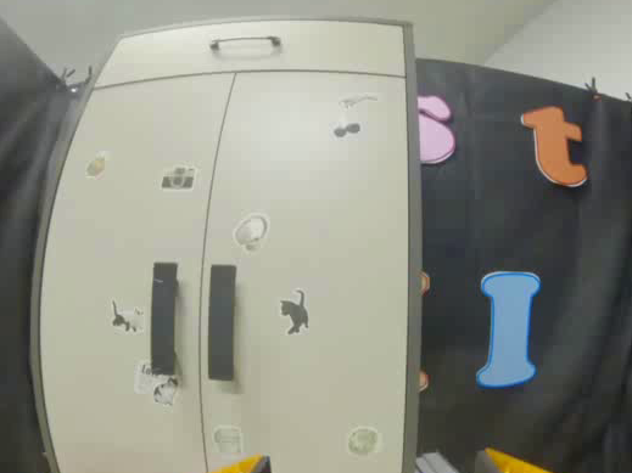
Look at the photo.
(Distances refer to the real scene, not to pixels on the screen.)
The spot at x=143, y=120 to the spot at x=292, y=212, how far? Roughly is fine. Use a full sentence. distance from the spot at x=143, y=120 to the spot at x=292, y=212 is roughly 31 cm
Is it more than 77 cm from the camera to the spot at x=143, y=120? no
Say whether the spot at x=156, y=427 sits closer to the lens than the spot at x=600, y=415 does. yes
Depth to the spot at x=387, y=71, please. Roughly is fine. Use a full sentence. The range from the camera to the spot at x=387, y=71 is 60 cm.
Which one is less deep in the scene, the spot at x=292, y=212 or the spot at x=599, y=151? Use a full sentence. The spot at x=292, y=212 and the spot at x=599, y=151 differ in depth, and the closer of them is the spot at x=292, y=212.
